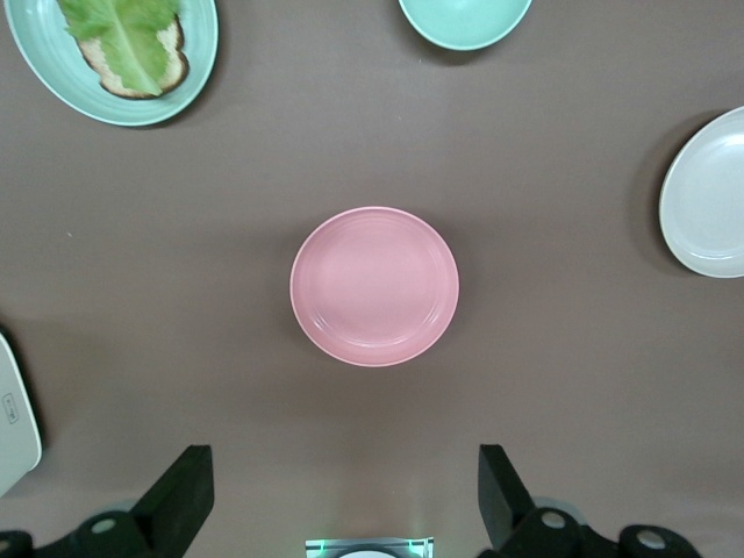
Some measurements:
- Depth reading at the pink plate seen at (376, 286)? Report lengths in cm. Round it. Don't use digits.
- Fifty-five centimetres
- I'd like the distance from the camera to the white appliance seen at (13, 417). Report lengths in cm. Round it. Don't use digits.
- Fifty-five centimetres
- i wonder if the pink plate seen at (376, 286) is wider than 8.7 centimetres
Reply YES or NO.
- YES
